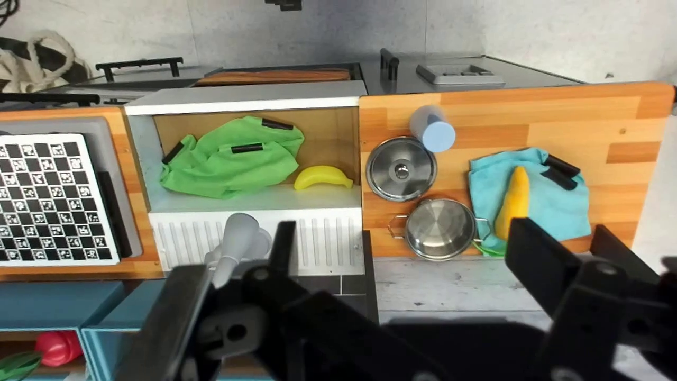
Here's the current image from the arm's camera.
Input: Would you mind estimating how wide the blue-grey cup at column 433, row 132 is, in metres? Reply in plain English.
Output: The blue-grey cup at column 433, row 132 has a width of 0.040 m.
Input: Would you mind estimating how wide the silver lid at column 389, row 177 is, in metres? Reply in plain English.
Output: The silver lid at column 389, row 177 has a width of 0.099 m.
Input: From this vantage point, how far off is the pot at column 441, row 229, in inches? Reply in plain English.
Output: The distance from the camera to the pot at column 441, row 229 is 22.2 in.
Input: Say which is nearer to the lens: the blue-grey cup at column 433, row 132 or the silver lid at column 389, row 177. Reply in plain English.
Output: Measured from the camera, the closer of the blue-grey cup at column 433, row 132 and the silver lid at column 389, row 177 is the blue-grey cup.
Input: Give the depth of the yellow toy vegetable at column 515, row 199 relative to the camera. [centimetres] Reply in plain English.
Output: The yellow toy vegetable at column 515, row 199 is at a depth of 50.9 cm.
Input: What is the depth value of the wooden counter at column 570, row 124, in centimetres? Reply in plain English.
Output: Looking through the camera, the wooden counter at column 570, row 124 is about 50.9 cm away.
